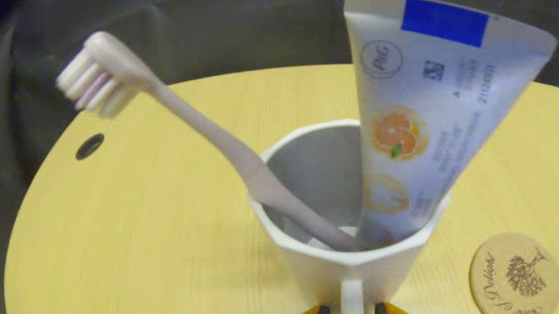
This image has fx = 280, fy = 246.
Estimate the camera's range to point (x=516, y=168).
22.0 centimetres
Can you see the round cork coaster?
Yes
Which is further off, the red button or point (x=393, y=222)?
I can't answer that: there isn't a red button in the photo.
